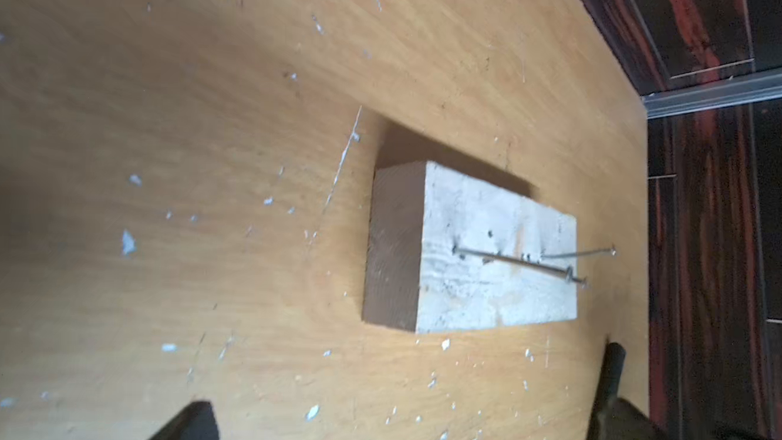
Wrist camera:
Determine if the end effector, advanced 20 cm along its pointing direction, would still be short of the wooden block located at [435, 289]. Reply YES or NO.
NO

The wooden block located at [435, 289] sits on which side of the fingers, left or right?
right

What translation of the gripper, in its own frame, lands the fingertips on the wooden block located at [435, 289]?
1.8 cm to the right, 3.9 cm down, 9.1 cm forward

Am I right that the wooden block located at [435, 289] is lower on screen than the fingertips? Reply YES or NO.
NO

